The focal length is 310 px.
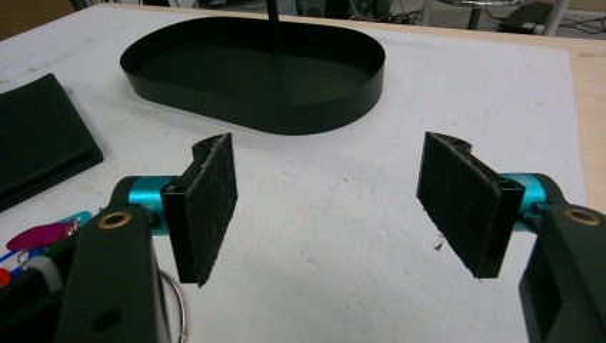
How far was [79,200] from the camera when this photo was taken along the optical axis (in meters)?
0.227

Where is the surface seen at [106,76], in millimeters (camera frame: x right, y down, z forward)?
(-240, -118, 378)

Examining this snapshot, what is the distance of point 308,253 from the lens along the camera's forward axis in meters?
0.177

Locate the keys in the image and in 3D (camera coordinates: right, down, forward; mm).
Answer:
(39, 236), at (-163, 40, 190)

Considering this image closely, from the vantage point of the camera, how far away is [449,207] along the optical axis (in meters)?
0.096

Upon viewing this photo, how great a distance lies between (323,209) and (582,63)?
0.984ft

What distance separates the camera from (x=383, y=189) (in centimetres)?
20.7

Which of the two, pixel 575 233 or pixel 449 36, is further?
pixel 449 36

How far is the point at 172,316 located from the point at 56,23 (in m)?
0.663

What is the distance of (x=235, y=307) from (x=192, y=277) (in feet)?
0.295

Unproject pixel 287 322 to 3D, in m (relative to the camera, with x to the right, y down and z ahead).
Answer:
(-0.007, 0.073, 0.150)

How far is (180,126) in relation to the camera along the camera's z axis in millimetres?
280

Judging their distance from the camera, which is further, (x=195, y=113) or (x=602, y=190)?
(x=195, y=113)

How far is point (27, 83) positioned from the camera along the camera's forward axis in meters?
0.352

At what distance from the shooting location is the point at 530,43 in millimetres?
339

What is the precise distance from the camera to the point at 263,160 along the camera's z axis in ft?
0.779

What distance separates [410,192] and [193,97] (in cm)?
20.0

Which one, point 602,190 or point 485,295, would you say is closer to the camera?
point 485,295
